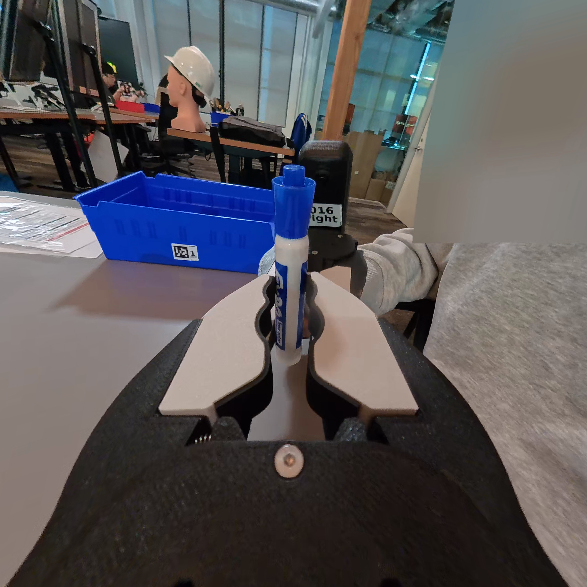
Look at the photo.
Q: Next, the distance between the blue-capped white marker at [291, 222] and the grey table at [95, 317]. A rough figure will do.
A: 324 mm
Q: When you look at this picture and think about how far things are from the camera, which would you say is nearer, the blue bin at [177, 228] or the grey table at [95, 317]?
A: The grey table
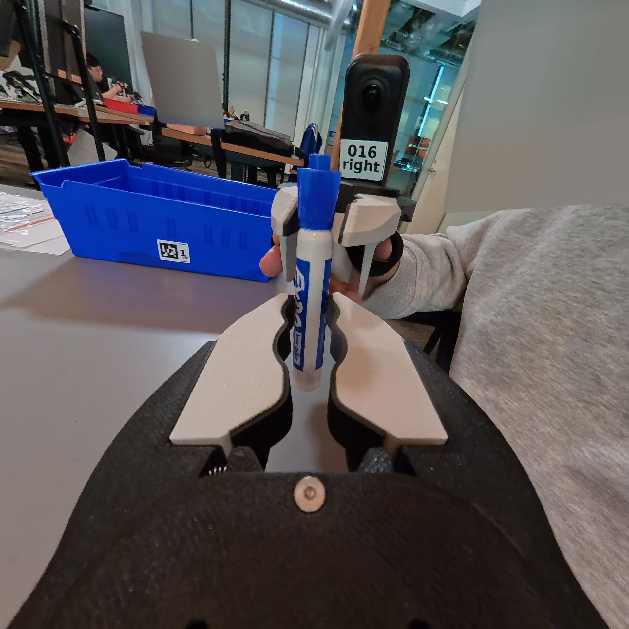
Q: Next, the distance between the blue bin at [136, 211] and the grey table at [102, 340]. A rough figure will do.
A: 172 mm
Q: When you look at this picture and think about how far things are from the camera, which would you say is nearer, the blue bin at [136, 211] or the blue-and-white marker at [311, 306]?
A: The blue-and-white marker
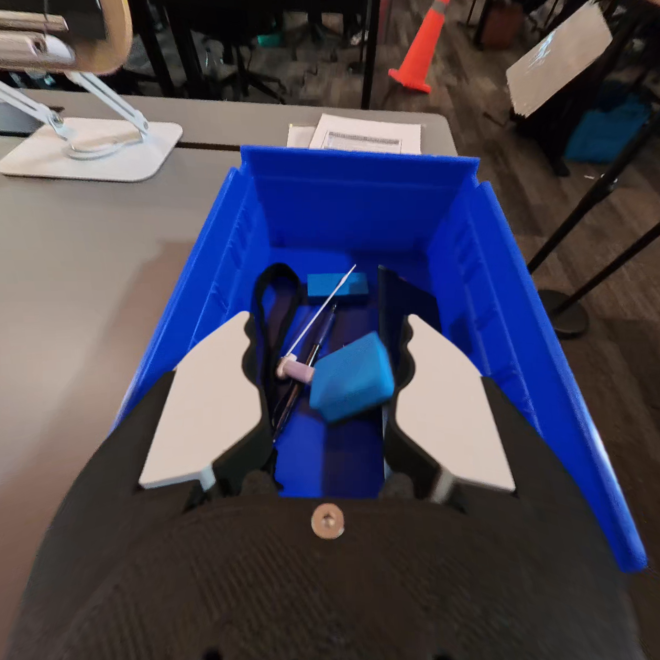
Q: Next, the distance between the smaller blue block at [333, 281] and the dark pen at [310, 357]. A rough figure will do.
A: 85 mm
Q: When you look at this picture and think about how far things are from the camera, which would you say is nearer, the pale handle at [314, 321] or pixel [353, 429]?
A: Pixel [353, 429]
